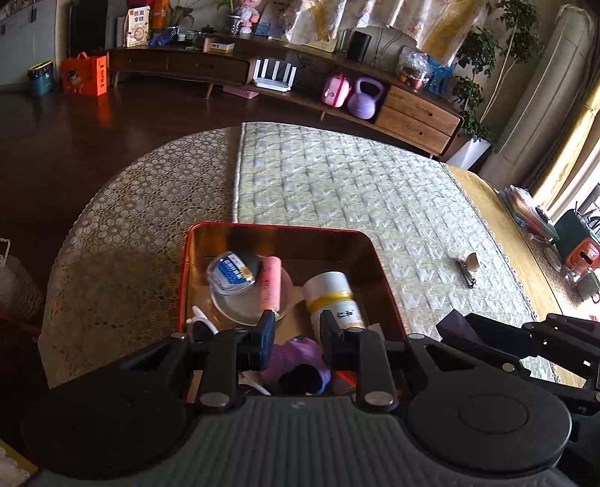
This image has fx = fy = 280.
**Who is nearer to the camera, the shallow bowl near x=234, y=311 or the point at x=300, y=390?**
point at x=300, y=390

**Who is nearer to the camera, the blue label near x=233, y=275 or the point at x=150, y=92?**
blue label near x=233, y=275

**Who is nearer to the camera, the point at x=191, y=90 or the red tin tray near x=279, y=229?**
red tin tray near x=279, y=229

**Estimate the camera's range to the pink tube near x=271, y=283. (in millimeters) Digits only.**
244

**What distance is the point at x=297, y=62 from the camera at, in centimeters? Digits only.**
160.5

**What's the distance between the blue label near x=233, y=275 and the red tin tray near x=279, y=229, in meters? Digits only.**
0.063

